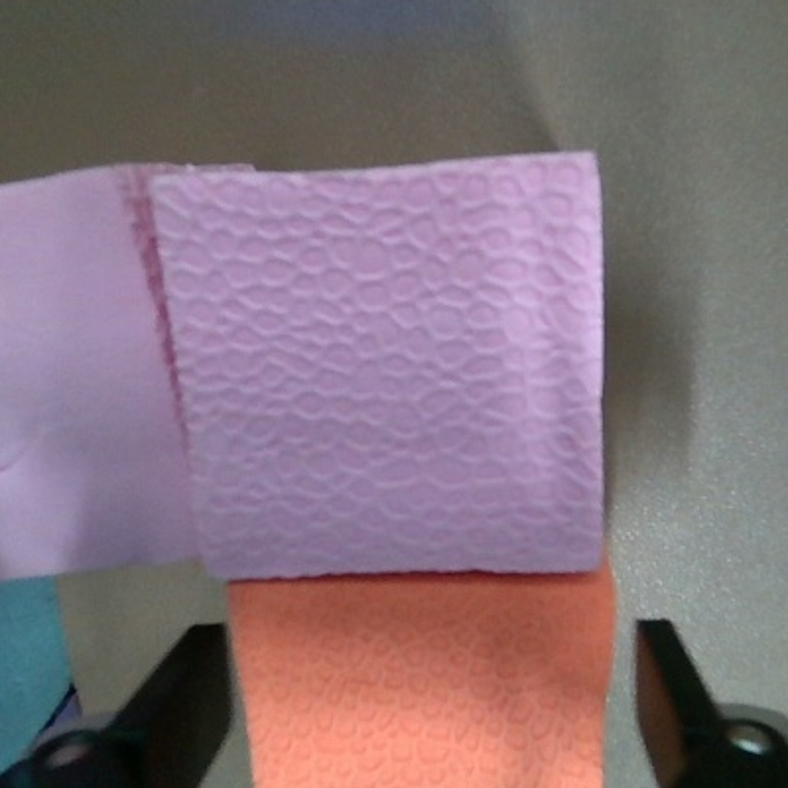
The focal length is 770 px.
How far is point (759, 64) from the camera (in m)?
0.152
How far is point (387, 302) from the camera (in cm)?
10.3
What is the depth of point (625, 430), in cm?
17.0
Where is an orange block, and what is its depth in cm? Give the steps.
Location: (420, 700)
Endpoints: (247, 713), (603, 696)
Size in pixels = sqrt((603 - 247)^2 + (713 - 696)^2) = 356 px
Physical size ≈ 5.9 cm
Depth = focal length * physical size / size in pixels = 770 * 5.9 / 356 = 12.8 cm
